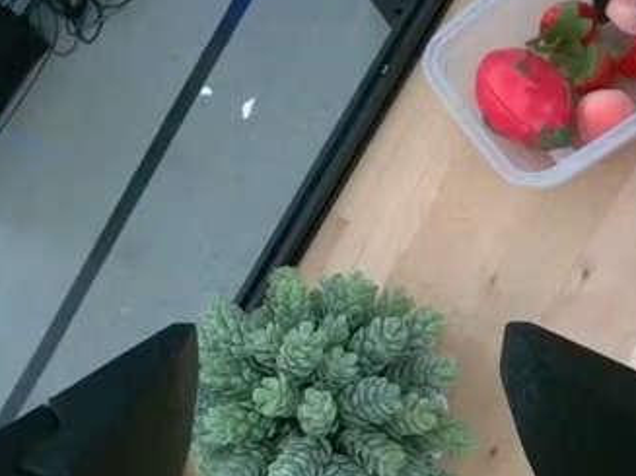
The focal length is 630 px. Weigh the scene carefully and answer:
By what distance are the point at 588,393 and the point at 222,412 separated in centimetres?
22.2

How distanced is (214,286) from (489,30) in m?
1.256

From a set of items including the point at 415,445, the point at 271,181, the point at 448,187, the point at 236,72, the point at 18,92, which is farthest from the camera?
the point at 18,92

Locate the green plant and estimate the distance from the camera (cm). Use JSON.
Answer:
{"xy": [321, 416], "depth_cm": 26.5}

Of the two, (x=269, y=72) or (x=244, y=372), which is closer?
(x=244, y=372)

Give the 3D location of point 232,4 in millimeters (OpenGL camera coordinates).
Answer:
(-247, 669, -1805)

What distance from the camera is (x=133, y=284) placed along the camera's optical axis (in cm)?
170.5

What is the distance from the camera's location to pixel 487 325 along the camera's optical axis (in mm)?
370

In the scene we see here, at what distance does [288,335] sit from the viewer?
0.898 feet

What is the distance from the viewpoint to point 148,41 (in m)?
1.954

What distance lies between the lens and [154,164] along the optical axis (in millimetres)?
1789

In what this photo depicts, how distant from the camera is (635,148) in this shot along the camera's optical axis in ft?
1.170

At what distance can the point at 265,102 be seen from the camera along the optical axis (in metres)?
1.638

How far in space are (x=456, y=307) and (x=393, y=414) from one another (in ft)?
0.419

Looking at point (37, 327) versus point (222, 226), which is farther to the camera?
point (37, 327)

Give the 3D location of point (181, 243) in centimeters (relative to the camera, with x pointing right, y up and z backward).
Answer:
(-36.1, -1.6, -165.2)

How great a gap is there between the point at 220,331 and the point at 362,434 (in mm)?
82

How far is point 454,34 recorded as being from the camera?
1.224ft
